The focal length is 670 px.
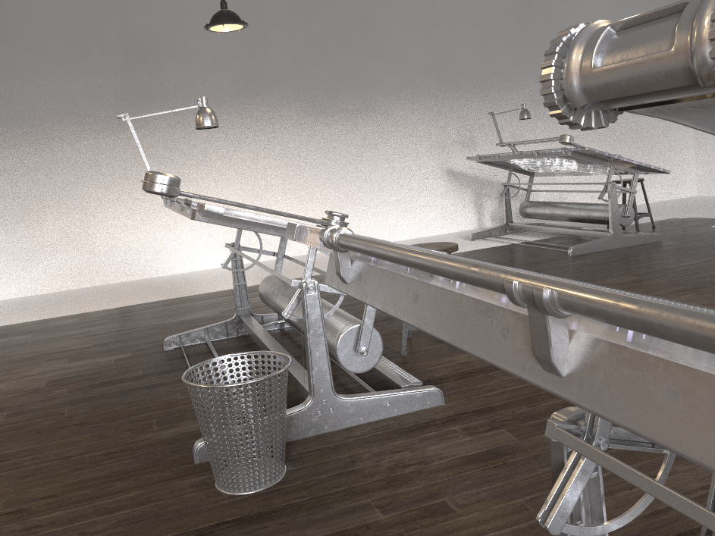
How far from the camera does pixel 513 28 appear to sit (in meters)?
8.23

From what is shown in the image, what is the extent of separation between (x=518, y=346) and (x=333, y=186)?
7.34 metres

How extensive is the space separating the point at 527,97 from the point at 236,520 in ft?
24.5

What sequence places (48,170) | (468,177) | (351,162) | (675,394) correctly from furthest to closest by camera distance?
(468,177)
(351,162)
(48,170)
(675,394)

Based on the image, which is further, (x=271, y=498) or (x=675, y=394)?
(x=271, y=498)

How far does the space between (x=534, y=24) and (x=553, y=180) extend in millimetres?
1982

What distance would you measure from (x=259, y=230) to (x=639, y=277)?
317 centimetres

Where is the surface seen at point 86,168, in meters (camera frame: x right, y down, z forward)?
(-2.76, -1.01, 6.80)

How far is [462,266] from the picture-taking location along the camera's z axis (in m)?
0.45

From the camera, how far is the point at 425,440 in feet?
7.83

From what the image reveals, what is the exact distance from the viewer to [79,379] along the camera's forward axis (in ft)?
11.8

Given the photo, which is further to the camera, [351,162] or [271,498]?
[351,162]

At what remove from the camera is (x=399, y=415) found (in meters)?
2.64

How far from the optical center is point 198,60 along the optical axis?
23.1ft

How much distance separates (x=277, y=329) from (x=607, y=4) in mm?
6967

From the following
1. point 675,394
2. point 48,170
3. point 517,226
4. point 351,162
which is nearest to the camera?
point 675,394

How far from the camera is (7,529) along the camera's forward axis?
2.09 meters

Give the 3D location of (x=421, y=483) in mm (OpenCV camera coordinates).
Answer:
(195, 656, 2088)

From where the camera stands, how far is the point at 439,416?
2.59 meters

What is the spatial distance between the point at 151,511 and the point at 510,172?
19.7ft

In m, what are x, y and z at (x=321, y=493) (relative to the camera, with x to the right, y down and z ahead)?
(-0.11, 0.69, 2.09)

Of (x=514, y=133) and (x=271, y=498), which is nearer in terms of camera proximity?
(x=271, y=498)

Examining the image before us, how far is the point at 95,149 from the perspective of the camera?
6809 millimetres
